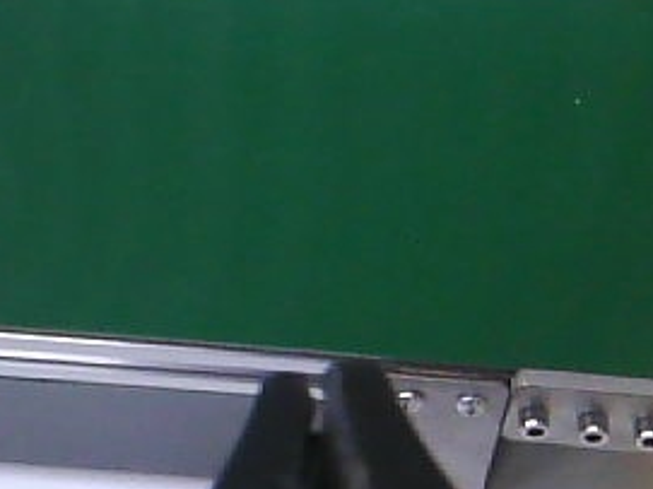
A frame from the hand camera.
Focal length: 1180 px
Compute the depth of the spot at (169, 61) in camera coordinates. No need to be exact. 36 centimeters
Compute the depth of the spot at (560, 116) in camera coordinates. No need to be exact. 35 centimeters
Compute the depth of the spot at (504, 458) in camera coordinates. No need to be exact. 35 centimeters
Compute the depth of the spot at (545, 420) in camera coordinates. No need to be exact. 30 centimeters
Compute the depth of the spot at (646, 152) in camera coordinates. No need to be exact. 34 centimeters
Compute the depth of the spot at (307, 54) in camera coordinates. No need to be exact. 36 centimeters
